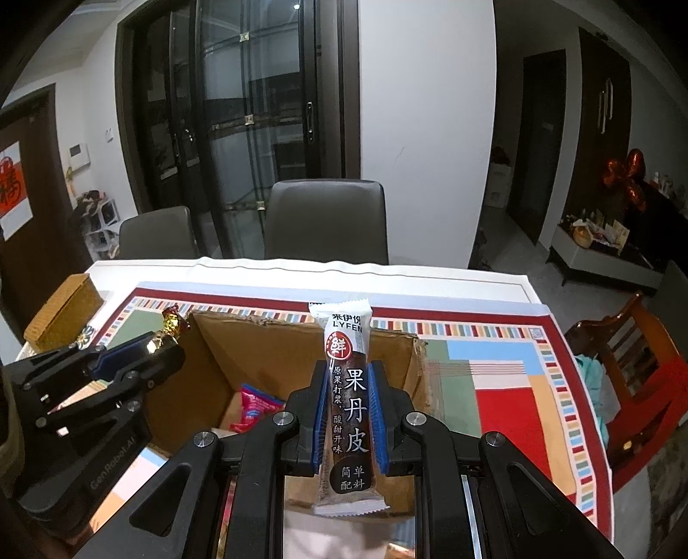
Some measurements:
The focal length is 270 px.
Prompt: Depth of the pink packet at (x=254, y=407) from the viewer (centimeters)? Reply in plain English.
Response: It's about 25.9 cm away.

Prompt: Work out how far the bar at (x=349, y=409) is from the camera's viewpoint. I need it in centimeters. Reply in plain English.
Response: Maybe 9.8 cm.

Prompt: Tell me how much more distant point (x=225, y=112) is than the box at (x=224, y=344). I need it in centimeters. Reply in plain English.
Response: That's about 86.8 cm.

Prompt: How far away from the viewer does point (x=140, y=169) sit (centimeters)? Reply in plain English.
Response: I'd estimate 133.2 cm.

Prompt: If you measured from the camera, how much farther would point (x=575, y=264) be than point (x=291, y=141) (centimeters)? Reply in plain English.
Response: It's 27.2 cm farther away.

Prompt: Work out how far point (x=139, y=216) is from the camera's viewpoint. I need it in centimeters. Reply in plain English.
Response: 69.6 cm.

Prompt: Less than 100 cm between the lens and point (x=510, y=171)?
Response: No.

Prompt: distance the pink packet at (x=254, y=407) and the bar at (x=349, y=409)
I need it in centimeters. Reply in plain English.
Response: Close to 21.0 cm.

